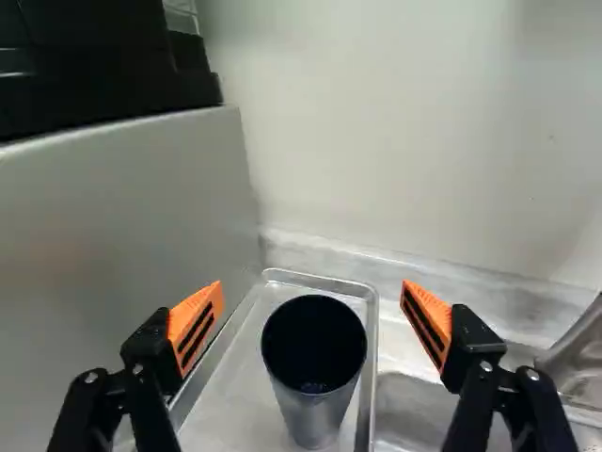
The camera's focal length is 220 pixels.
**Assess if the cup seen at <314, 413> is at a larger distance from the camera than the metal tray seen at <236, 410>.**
no

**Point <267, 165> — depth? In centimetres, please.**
Somewhere near 40.1 centimetres.

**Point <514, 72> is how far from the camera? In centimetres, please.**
Depth: 24.1 centimetres.

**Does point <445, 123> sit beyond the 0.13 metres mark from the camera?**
yes

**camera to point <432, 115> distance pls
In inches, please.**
It's 11.3 inches away.

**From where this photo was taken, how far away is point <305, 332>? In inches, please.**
It's roughly 9.3 inches from the lens.

